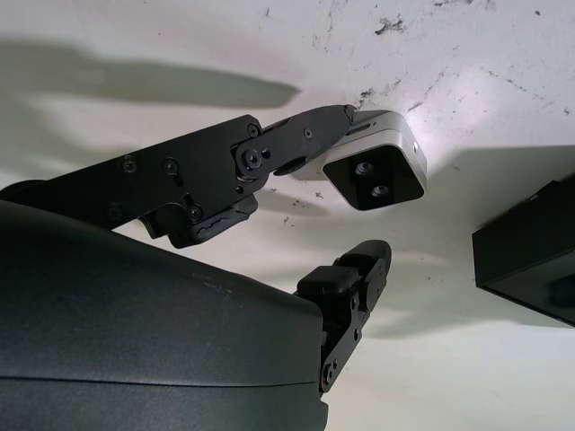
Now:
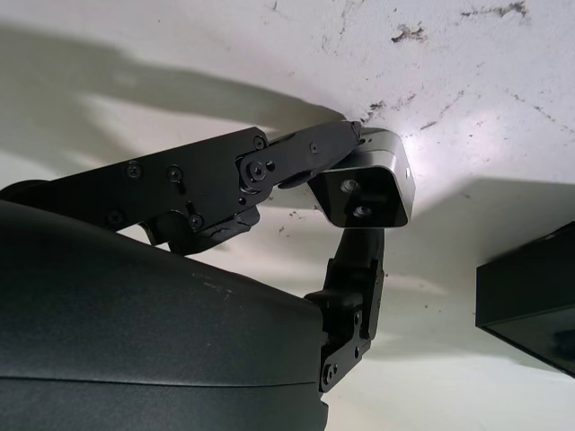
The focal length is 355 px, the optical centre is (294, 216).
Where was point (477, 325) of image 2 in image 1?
[477, 286]
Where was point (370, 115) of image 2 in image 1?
[361, 102]
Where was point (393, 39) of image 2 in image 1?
[376, 32]
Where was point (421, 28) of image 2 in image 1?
[401, 20]
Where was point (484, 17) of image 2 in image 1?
[455, 5]
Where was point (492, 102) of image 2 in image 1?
[470, 80]
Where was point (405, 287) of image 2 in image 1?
[407, 262]
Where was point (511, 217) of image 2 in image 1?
[498, 183]
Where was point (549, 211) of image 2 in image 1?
[531, 173]
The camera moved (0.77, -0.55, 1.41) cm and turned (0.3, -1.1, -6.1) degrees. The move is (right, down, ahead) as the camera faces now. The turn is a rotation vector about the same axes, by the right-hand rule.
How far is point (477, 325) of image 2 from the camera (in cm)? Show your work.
Match in image 1: (477, 286)
Lens distortion: small
Without the rotation = (477, 286) rotated by (-0.3, 1.1, 6.1) degrees = (477, 308)
Parallax in y = 308 - 325 = -17 px
Pixels from centre = 308 - 216 = 92 px
Depth = (focal length * move down - pixels from centre * move ahead) / parallax = (355 * (-0.55) - 92 * 1.41) / (-17) = (-195.25 - 129.72) / (-17) = -324.97 / (-17) = 19.1 cm
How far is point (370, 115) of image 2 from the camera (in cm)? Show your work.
Match in image 1: (361, 102)
Lens distortion: small
Without the rotation = (361, 102) rotated by (-0.3, 1.1, 6.1) degrees = (380, 112)
Parallax in x = 380 - 370 = 10 px
Pixels from centre = 380 - 294 = 86 px
Depth = (focal length * move right - pixels from centre * move ahead) / parallax = (355 * 0.77 - 86 * 1.41) / 10 = (273.35 - 121.26) / 10 = 152.09 / 10 = 15.2 cm
